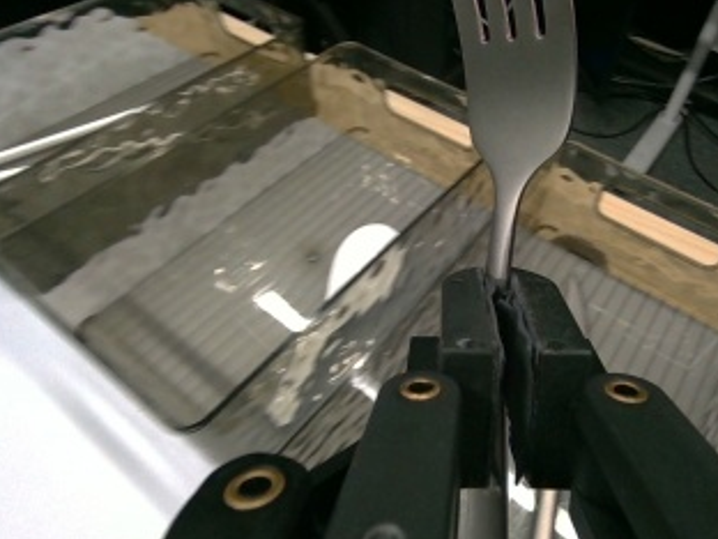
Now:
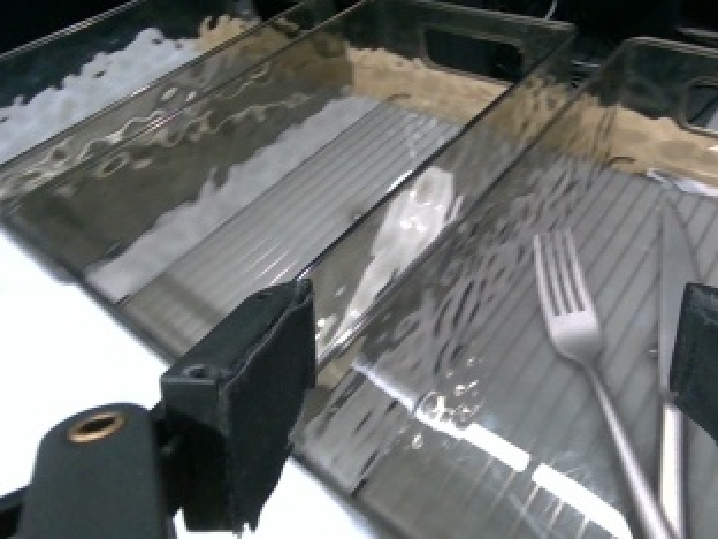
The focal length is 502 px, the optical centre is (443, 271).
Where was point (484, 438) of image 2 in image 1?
hidden
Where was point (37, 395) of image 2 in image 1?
[3, 409]
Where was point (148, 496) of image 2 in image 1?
on the gripper
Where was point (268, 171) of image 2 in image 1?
[230, 200]
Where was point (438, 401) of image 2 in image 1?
hidden
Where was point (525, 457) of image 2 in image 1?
hidden
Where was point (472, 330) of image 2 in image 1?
hidden
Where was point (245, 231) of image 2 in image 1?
[206, 258]
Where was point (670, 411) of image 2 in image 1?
hidden
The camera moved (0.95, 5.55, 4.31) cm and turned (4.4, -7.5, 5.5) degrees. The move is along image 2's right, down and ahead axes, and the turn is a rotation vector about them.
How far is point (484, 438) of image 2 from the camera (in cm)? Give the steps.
In image 1: hidden, so can't triangulate
Estimated depth ≈ 20.4 cm
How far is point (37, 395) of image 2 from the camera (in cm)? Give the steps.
In image 1: (3, 409)
Lens distortion: small
With the camera's turn undone = (3, 409) rotated by (-4.4, 7.5, -5.5) degrees = (114, 472)
Shift in x = 114 - 37 = 77 px
Pixels from centre = 114 - 443 = -329 px
Depth = (focal length × move right - pixels from centre × move ahead) / shift = (502 × 0.95 - (-329) × 4.31) / 77 = (476.9 - (-1417.99)) / 77 = 1894.89 / 77 = 24.6 cm
